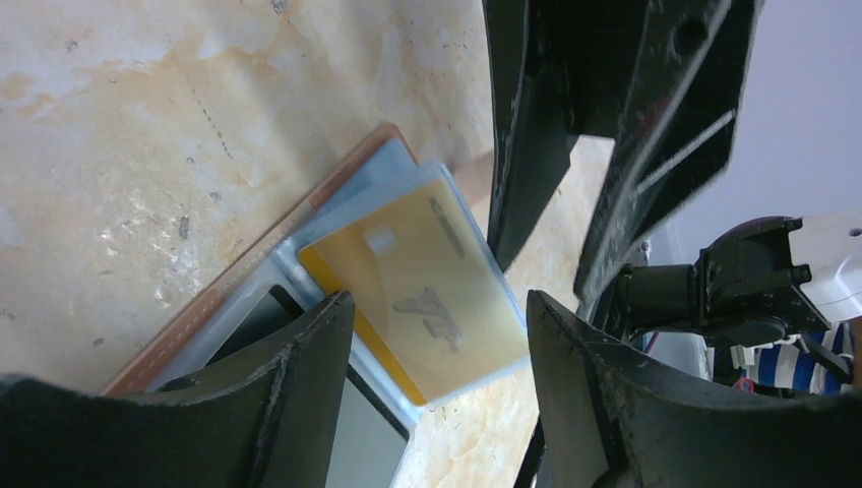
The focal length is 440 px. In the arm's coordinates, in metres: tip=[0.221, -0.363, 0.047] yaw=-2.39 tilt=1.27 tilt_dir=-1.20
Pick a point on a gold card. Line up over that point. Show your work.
Gold card: pixel (438, 315)
Spot straight below the gripper: (438, 301)
Offset right in the image ≈ 0.004 m
Offset up in the image ≈ -0.004 m
Image right, in the arm's axes = (cos(yaw), sin(yaw)) = (cos(-2.39), sin(-2.39)) = (-0.731, -0.683)
Image up, in the arm's axes = (-sin(yaw), cos(yaw)) = (0.683, -0.731)
Move = offset right × image right + offset up × image up = 0.004 × (-0.731, -0.683) + (-0.004) × (0.683, -0.731) = (-0.006, 0.000) m
Target = tip + move = (0.221, -0.363) + (-0.006, 0.000) = (0.215, -0.363) m
Distance to move = √((-0.006)² + 0.000²) = 0.006 m
Already lined up (within 0.02 m)? 0.006 < 0.02, so yes
